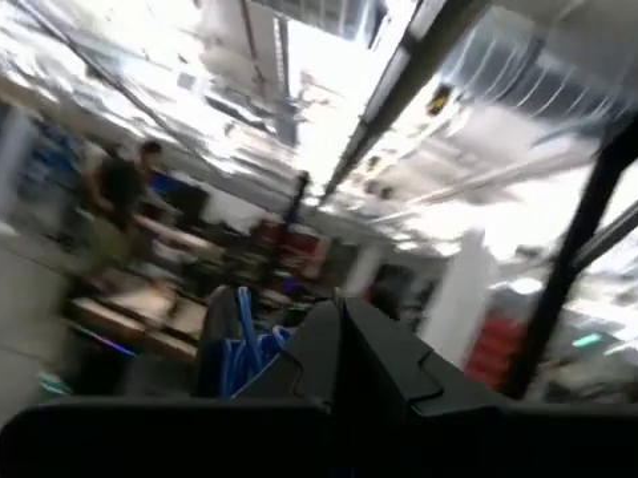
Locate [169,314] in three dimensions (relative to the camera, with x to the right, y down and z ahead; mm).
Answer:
(-849, 426, 2391)

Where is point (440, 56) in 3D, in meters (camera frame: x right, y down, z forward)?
(0.497, -0.751, 1.795)

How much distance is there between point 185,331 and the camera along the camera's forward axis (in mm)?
2233

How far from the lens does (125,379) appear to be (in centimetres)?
223.5

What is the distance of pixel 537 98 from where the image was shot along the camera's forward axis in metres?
2.481

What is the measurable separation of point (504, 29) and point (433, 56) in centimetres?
81.5

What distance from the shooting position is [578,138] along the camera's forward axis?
273.1 cm

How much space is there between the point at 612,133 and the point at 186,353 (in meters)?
1.859

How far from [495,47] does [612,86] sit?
641 millimetres

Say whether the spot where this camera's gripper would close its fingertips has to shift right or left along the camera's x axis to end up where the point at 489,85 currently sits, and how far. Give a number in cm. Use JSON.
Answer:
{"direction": "right", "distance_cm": 96.6}

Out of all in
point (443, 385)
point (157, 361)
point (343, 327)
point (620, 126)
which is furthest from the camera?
point (157, 361)

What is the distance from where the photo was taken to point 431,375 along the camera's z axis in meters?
0.066

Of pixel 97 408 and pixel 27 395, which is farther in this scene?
pixel 27 395

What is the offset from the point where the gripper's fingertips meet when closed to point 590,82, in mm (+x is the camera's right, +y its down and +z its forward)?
(1426, -843, 2224)

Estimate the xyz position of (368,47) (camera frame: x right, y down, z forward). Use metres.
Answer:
(0.290, -1.132, 2.557)

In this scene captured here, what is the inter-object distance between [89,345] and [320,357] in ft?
8.501

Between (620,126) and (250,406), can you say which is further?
(620,126)

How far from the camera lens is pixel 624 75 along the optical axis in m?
2.332

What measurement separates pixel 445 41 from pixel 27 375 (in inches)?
117.00

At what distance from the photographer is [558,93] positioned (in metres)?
2.410

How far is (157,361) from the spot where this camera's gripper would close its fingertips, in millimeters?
2405

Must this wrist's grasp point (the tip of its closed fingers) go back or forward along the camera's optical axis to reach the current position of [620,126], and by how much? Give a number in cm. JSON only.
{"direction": "forward", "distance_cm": 54.3}

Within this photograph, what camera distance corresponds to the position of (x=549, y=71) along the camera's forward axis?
7.700 feet

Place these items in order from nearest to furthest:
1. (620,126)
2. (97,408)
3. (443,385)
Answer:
(97,408), (443,385), (620,126)

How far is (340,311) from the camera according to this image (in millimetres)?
95

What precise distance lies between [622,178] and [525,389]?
34.5 cm

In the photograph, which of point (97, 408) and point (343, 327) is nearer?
point (97, 408)
